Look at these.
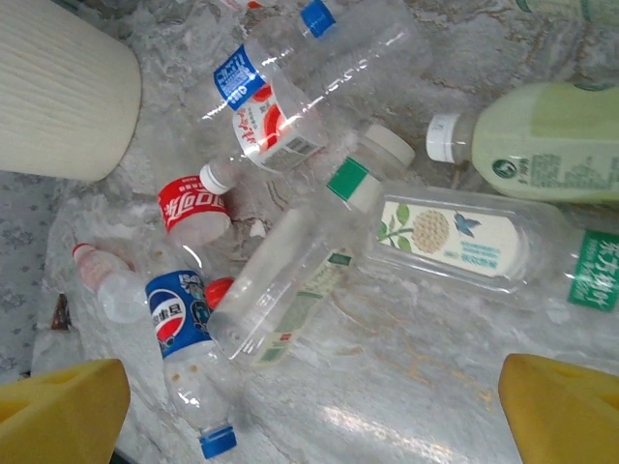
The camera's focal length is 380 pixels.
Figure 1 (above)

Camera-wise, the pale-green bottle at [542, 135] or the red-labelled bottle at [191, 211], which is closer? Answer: Going with the pale-green bottle.
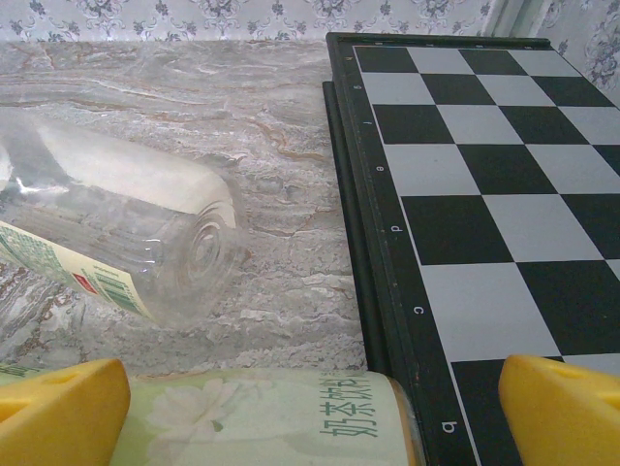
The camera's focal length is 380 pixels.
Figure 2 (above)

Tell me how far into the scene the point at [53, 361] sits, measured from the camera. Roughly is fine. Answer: Its depth is about 16 cm.
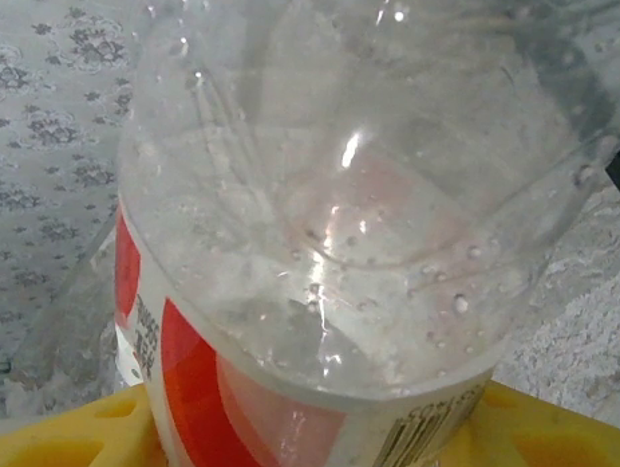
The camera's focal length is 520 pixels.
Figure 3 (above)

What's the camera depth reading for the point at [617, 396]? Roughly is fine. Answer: The point at [617, 396] sits about 24 cm away.
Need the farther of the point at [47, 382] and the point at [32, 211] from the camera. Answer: The point at [47, 382] is deeper.
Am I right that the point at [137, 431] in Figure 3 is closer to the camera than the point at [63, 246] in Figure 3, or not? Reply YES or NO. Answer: YES
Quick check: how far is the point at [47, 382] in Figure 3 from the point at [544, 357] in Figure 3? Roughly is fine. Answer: Approximately 70 cm.
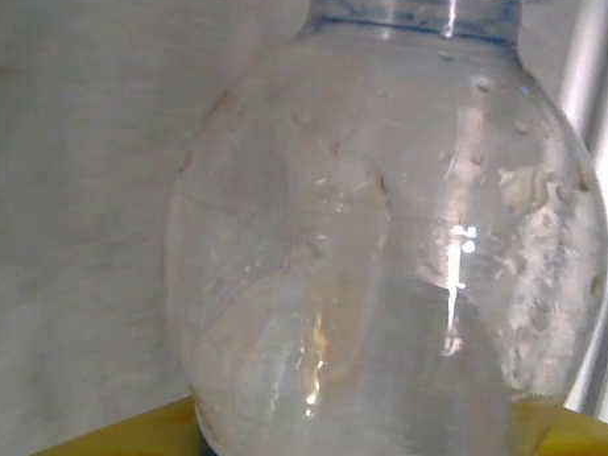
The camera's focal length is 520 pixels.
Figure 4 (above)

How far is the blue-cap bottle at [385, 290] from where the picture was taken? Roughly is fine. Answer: About 6 cm from the camera.
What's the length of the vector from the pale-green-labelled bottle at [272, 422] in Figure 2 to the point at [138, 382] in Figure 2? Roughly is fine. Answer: Roughly 4 cm in a straight line.
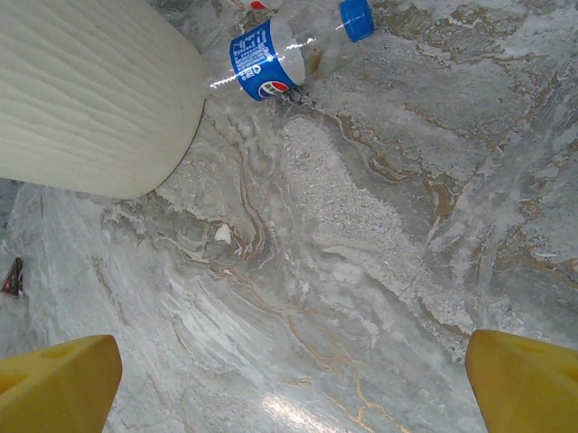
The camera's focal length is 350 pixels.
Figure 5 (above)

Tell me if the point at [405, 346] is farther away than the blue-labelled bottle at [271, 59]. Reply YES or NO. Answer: NO
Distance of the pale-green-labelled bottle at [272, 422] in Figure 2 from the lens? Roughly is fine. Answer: Somewhere near 9 cm.
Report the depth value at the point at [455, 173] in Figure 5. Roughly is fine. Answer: It's 24 cm away.
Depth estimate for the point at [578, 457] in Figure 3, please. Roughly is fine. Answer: It's roughly 7 cm from the lens.
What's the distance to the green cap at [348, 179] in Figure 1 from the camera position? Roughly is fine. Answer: The green cap at [348, 179] in Figure 1 sits about 27 cm away.
